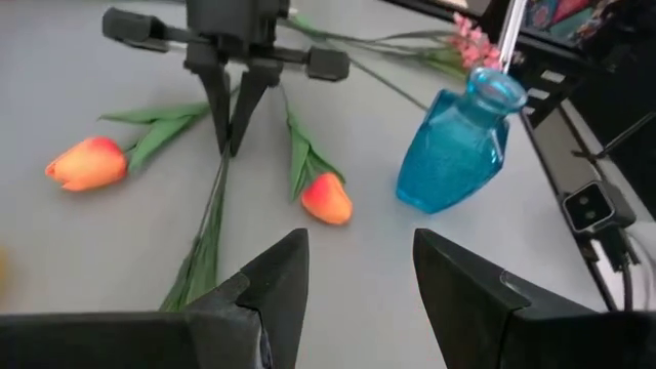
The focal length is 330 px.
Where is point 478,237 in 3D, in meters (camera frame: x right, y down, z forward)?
(0.141, 0.047, 0.317)

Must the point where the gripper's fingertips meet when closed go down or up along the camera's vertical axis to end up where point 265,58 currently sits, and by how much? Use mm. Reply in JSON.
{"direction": "up", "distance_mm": 120}

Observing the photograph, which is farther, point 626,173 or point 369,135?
point 626,173

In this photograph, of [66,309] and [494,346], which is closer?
[494,346]

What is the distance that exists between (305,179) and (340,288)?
103 millimetres

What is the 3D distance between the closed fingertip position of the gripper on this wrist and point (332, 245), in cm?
16.4

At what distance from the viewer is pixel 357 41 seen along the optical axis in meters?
0.48

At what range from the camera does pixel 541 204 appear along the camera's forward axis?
0.37 metres

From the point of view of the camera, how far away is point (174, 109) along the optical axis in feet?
1.00

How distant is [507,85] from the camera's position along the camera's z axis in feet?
0.80

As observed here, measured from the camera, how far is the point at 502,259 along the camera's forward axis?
1.011ft

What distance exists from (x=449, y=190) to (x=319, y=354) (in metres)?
0.16

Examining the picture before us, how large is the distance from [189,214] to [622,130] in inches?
109.38

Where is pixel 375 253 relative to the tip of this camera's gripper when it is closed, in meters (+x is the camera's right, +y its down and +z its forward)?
(0.027, 0.036, 0.167)

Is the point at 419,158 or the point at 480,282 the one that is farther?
the point at 419,158

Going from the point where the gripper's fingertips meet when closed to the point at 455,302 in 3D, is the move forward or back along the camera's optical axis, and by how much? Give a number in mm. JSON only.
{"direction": "back", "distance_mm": 32}

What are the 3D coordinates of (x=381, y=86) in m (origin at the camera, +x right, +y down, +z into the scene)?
(0.066, -0.132, 0.431)

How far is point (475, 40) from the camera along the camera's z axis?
19.74 inches

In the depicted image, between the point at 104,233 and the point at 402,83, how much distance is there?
1.236 feet

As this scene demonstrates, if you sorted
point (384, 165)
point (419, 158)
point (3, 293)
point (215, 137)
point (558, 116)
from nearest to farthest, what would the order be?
point (3, 293)
point (419, 158)
point (215, 137)
point (384, 165)
point (558, 116)

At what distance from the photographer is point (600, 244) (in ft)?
1.09

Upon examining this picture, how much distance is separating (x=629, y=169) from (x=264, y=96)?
2597 millimetres

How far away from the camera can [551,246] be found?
33.6 centimetres

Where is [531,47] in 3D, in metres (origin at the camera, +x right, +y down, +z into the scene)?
(0.390, -0.273, 0.640)

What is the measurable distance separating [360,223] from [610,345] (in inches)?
9.91

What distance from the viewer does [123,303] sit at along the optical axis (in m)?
0.21

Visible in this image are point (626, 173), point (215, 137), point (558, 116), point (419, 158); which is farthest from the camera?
point (558, 116)
